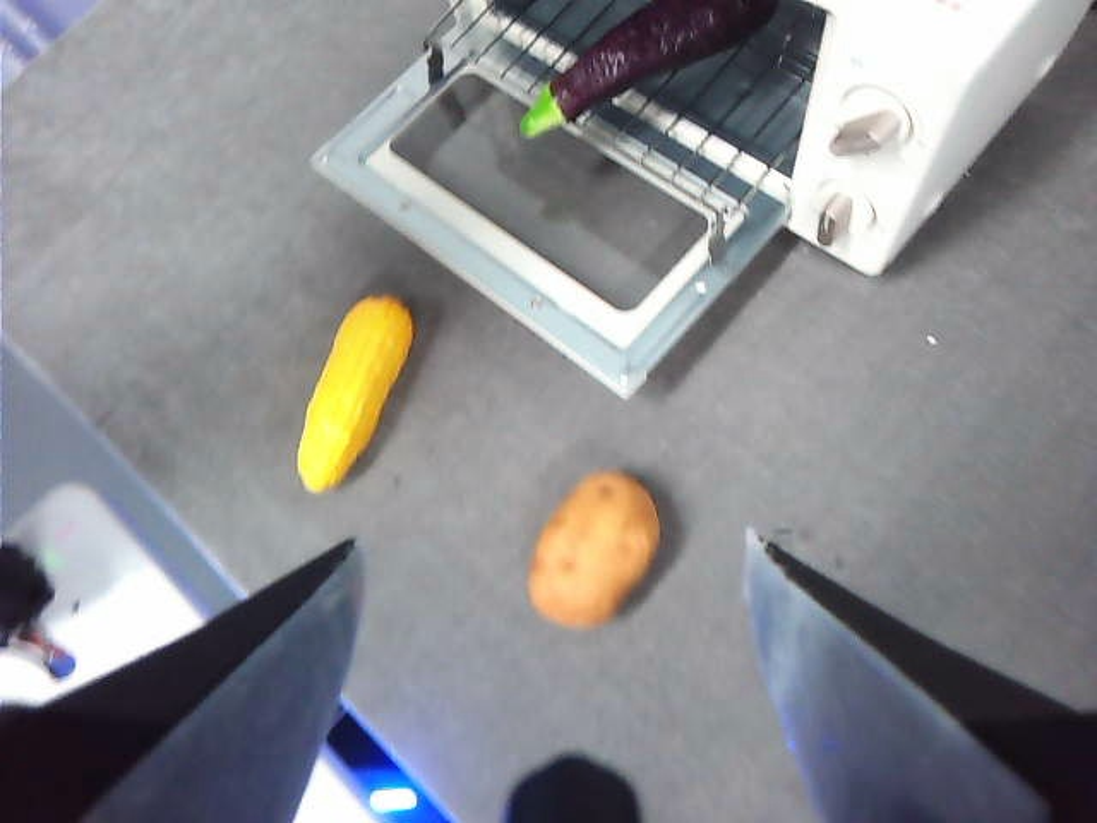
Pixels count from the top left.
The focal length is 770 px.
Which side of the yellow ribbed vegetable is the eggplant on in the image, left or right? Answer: Right
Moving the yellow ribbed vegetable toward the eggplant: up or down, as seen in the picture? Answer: Up
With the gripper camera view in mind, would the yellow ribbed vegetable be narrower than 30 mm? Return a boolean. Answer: False
